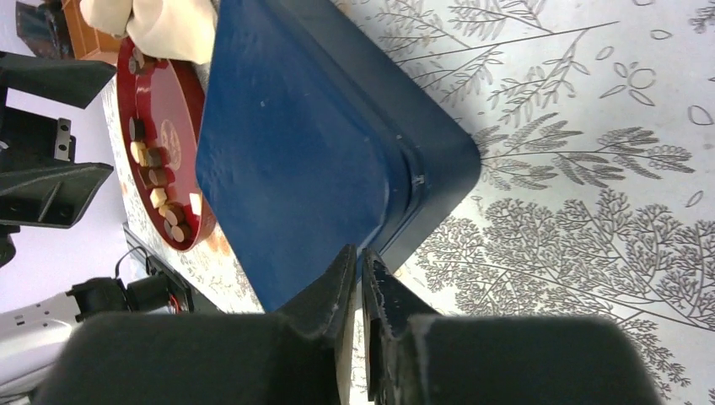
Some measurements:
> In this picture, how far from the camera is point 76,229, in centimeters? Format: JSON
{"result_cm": 81.3}
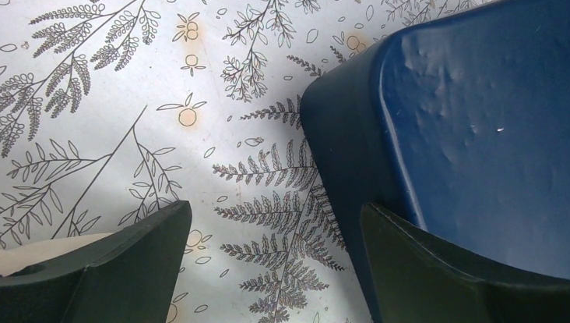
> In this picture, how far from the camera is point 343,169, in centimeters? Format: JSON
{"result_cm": 15.5}
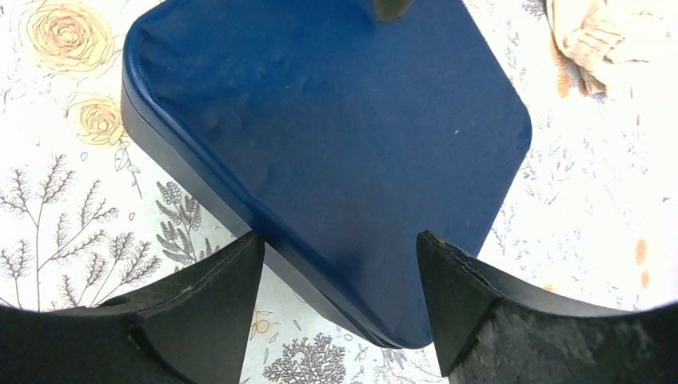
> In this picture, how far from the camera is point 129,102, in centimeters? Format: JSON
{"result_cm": 12.0}
